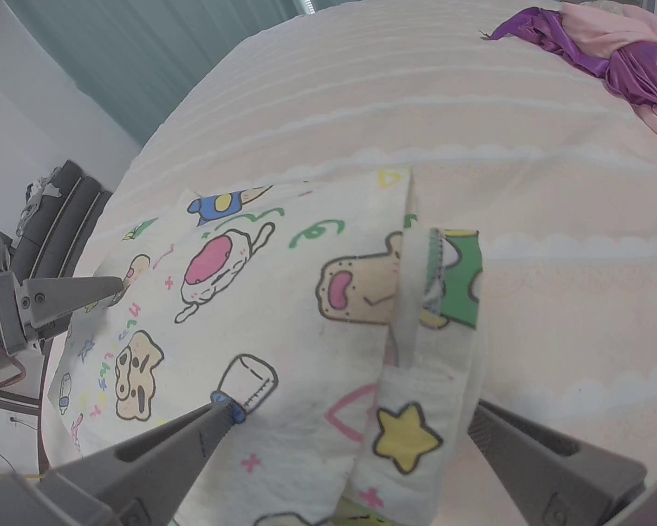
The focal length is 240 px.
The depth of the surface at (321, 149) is 19.1 centimeters.
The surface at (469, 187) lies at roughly 13.0 centimeters from the camera.
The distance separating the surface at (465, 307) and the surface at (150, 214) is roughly 33.3 centimeters.
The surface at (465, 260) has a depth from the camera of 7.6 centimeters.
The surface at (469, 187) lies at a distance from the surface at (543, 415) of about 12.7 centimeters.
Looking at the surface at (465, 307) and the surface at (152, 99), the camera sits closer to the surface at (465, 307).
